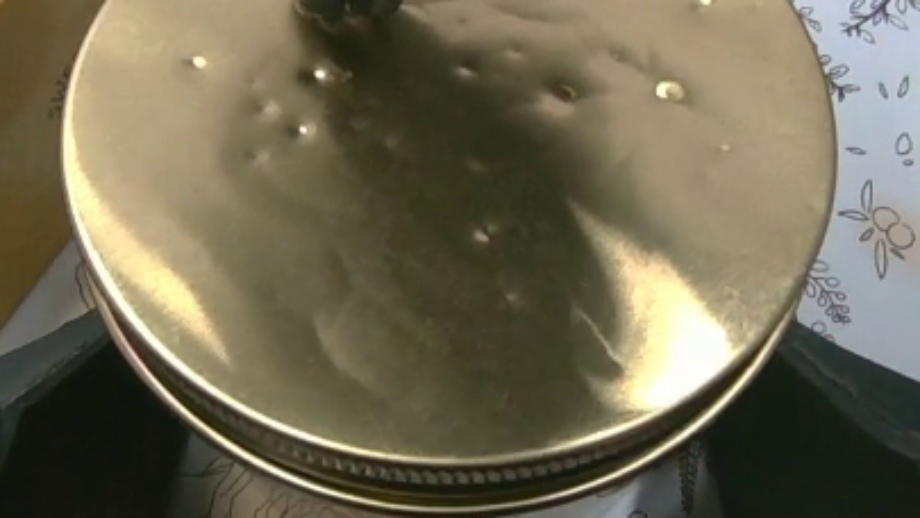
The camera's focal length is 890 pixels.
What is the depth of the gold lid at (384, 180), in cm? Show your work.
True size ≈ 7.7 cm
Edge pixels: (75, 229), (829, 110)
Size in pixels = sqrt((829 - 75)^2 + (229 - 110)^2) = 763 px
Depth = focal length * true size / size in pixels = 890 * 7.7 / 763 = 9.0 cm
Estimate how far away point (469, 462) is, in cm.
7.5
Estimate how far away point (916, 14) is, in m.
0.186
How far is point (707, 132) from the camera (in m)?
0.092
